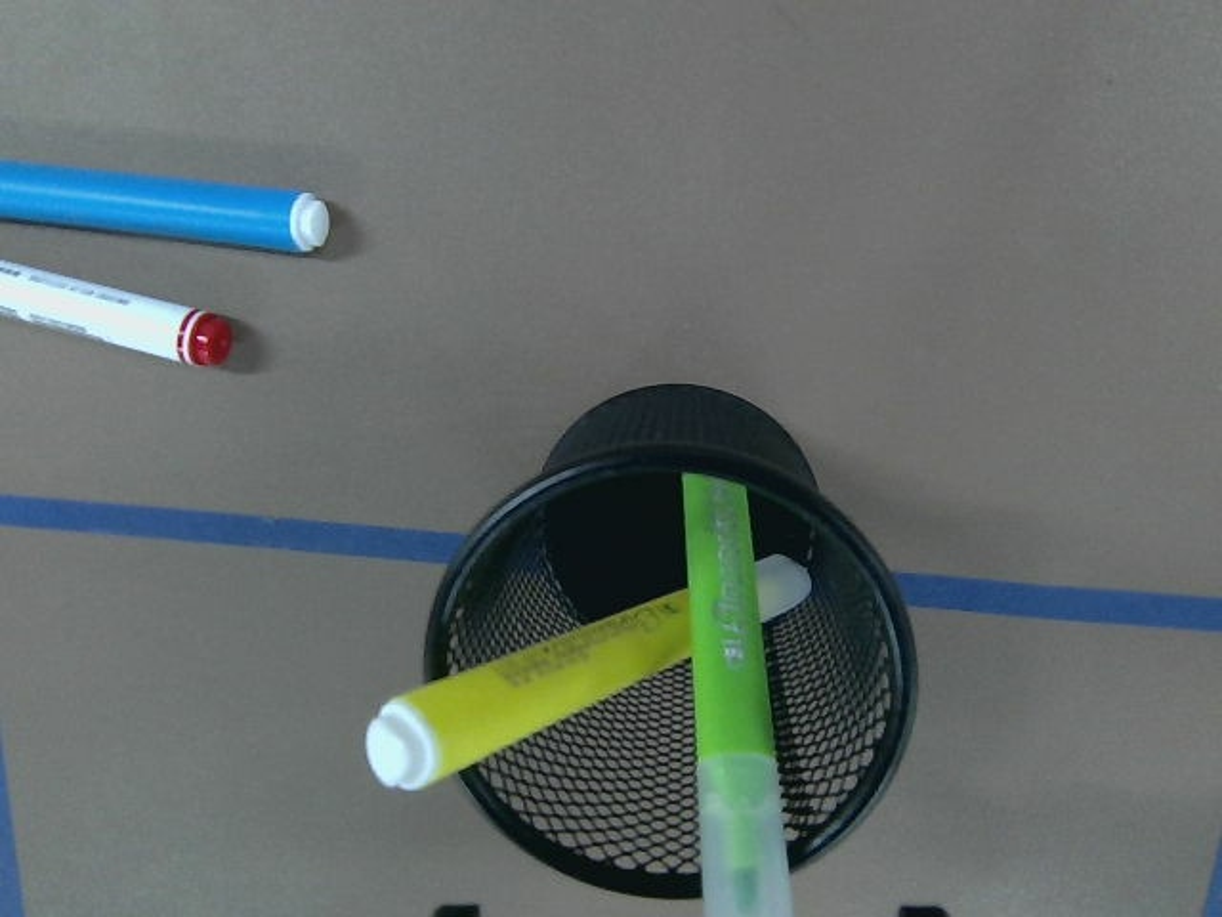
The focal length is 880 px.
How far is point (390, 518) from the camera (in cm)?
26.0
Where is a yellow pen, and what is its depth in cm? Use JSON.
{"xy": [455, 721], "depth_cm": 14.9}
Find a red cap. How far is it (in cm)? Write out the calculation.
Position in the image: (205, 339)
Edges: (202, 363), (208, 314)
Size in pixels = √((208 - 202)² + (363 - 314)²) = 49 px
Physical size ≈ 1.4 cm
Depth = focal length × physical size / size in pixels = 880 × 1.4 / 49 = 25.1 cm
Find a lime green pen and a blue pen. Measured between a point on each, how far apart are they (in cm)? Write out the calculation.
Lime green pen: pixel (745, 864), depth ≈ 15.5 cm
Blue pen: pixel (180, 209), depth ≈ 23.4 cm
Offset in the image plane ≈ 19.5 cm
Depth offset = 23.4 - 15.5 = 7.9 cm
Distance = √(offset in the image plane² + depth offset²) = √(19.5² + 7.9²) = 21.0 cm
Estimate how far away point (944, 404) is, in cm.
23.8
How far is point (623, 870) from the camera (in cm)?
17.3
